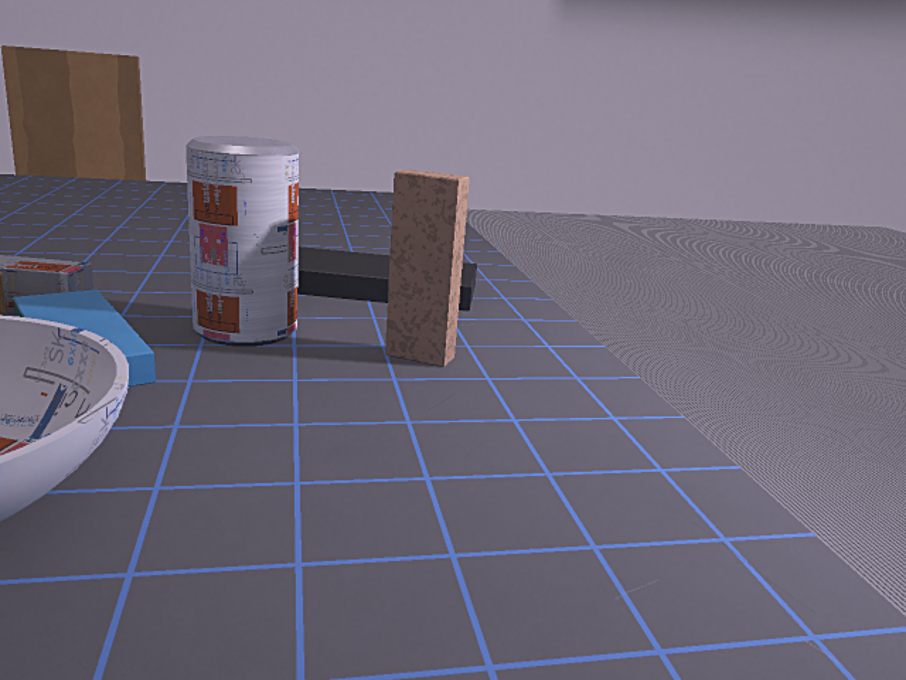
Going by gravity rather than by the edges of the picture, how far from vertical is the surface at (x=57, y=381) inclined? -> 40°.
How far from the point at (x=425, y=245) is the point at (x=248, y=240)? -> 0.105 m.
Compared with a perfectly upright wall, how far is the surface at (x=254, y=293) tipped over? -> 0°.
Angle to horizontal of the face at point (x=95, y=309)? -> 0°.
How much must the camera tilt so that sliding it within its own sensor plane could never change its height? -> 71°.
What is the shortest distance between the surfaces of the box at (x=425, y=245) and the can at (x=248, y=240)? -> 0.064 m.
